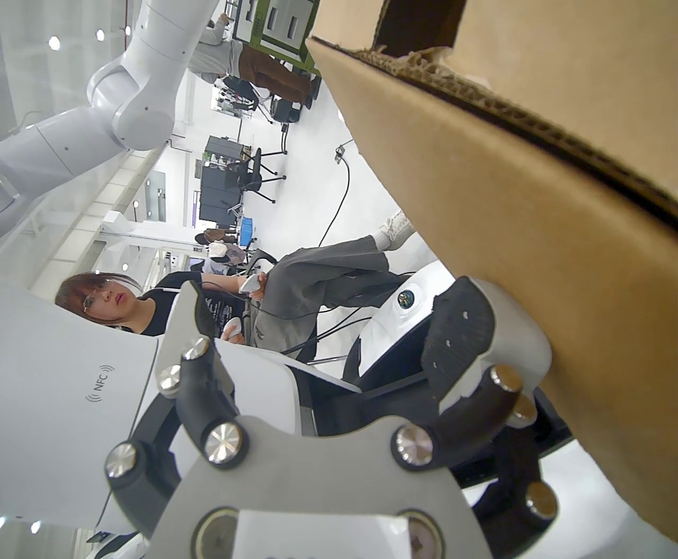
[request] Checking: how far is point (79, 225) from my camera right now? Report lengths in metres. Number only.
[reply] 4.22
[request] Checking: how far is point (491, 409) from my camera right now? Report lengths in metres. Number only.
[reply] 0.06
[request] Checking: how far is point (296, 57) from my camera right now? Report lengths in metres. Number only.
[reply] 1.34
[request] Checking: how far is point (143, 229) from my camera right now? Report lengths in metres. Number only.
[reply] 4.65
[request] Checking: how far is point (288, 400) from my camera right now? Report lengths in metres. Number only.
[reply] 0.34
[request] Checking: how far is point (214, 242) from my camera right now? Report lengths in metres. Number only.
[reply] 3.98
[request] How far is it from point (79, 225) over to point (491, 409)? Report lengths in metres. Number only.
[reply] 6.03
